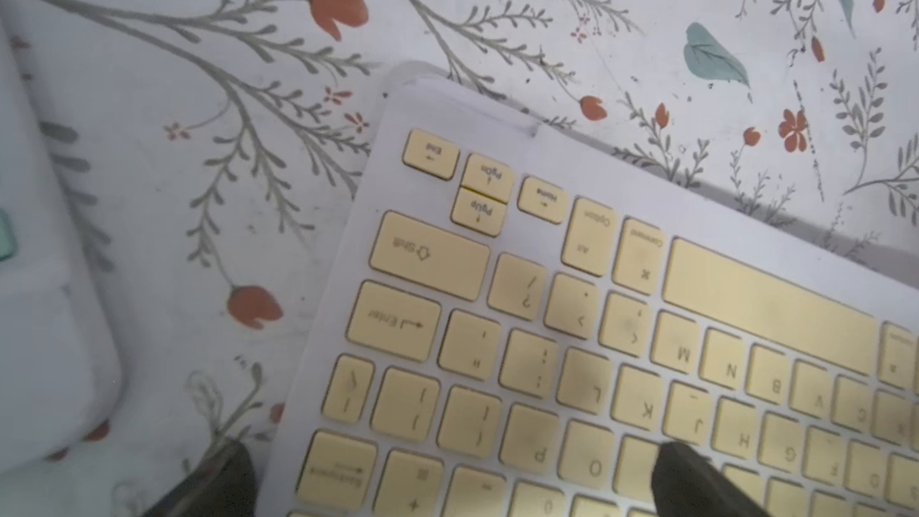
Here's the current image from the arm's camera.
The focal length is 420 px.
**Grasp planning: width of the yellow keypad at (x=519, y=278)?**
1.3cm

